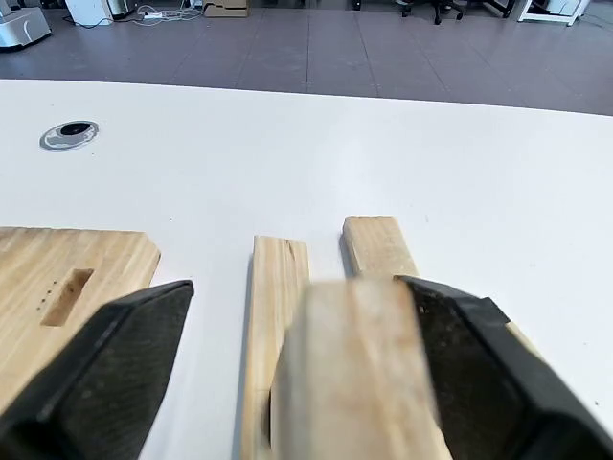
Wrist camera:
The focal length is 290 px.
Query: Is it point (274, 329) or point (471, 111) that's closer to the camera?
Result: Point (274, 329).
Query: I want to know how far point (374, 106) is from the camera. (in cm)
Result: Roughly 34.0 centimeters.
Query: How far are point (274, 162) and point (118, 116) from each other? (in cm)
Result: Roughly 19.0 centimeters.
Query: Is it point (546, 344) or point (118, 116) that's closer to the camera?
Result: Point (546, 344).
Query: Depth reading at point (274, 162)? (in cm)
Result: Roughly 27.8 centimeters.
